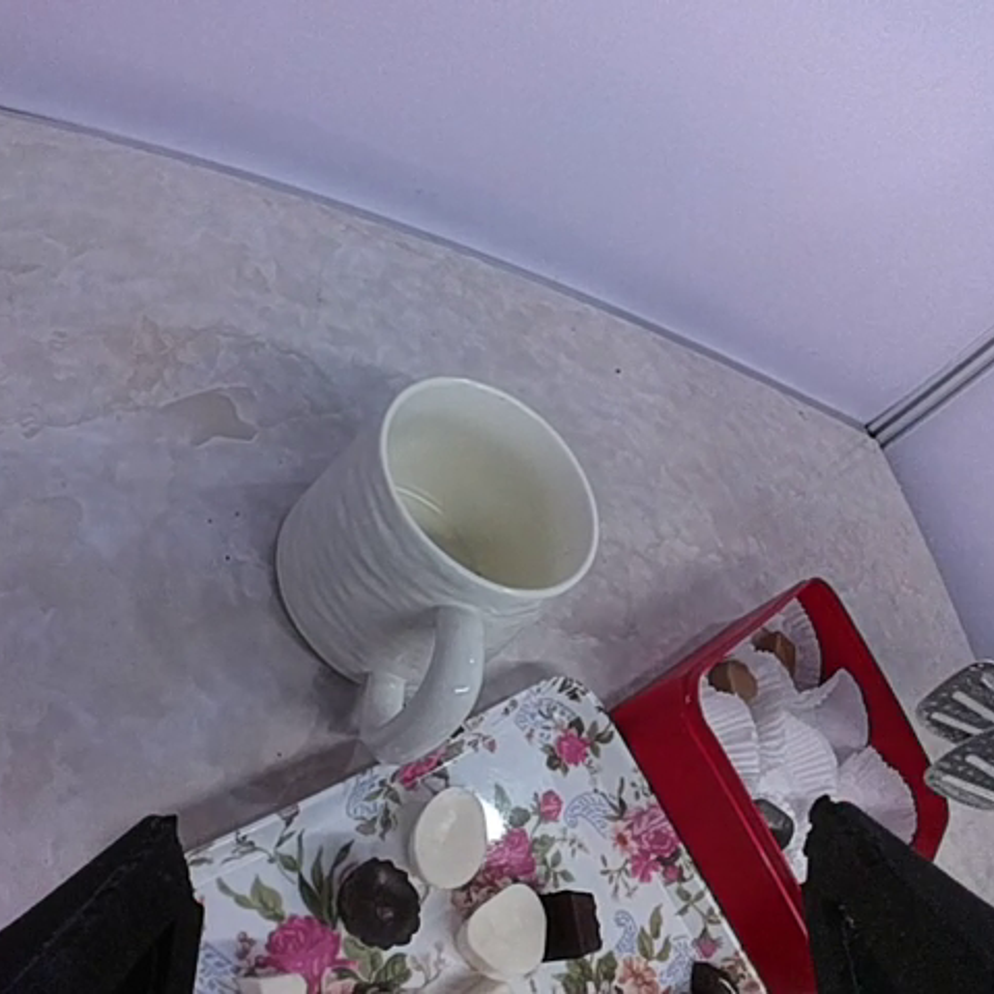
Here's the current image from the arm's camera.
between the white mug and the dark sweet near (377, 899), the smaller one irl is the dark sweet.
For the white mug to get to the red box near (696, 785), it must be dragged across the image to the right.
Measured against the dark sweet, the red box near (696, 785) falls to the right in the image.
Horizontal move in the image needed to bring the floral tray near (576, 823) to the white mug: left.
